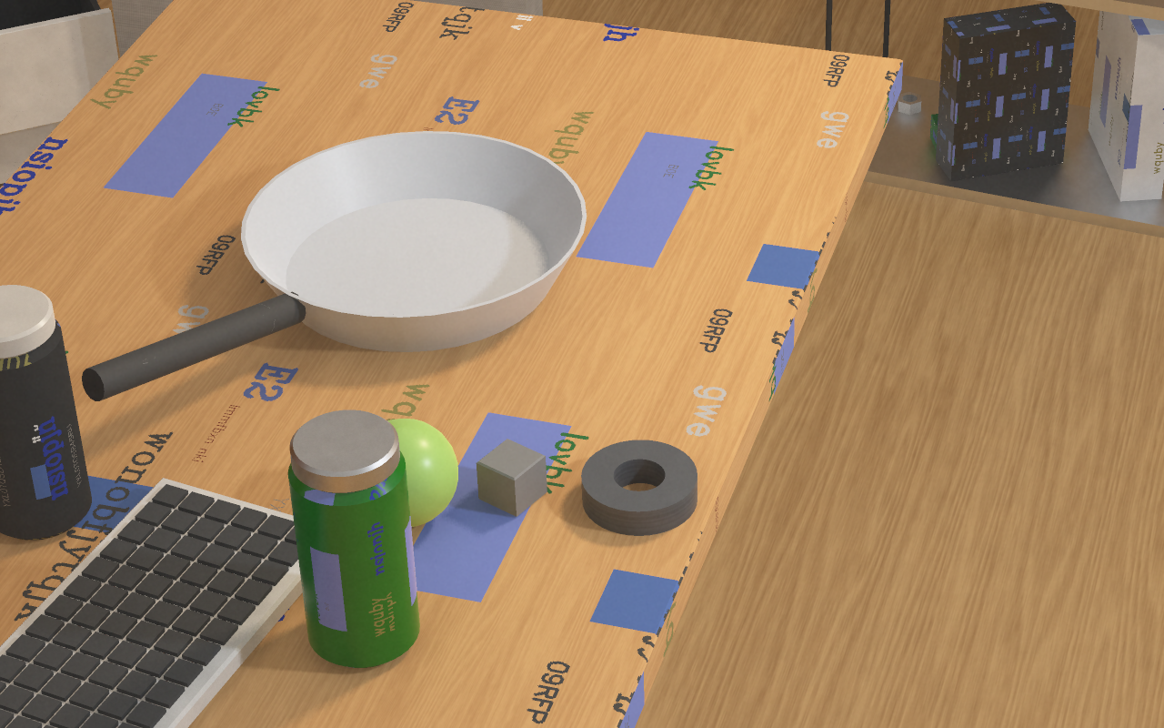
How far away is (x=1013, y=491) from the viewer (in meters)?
2.967

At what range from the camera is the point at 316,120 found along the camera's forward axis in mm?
1987

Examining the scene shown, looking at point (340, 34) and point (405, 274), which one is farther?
point (340, 34)

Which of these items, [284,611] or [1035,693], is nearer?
[284,611]

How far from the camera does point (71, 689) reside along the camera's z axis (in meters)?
1.444

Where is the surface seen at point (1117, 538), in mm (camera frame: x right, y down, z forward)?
(603, 196, 2894)

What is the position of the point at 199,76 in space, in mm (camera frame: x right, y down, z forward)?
(-305, -229, 2049)

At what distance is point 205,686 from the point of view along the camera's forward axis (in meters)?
1.448

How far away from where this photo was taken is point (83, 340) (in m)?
1.754

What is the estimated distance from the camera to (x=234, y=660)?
147.0 centimetres

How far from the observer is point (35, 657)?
1472 mm

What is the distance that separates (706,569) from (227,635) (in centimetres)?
143.8

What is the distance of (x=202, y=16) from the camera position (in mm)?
2132

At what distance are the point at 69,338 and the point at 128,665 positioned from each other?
36.4 centimetres

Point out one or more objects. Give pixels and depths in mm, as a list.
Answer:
- pan [388,250]: 1826 mm
- block [511,477]: 1567 mm

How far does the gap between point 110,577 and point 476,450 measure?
251mm

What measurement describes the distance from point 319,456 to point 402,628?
4.94 inches

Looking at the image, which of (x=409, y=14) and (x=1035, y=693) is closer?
(x=409, y=14)
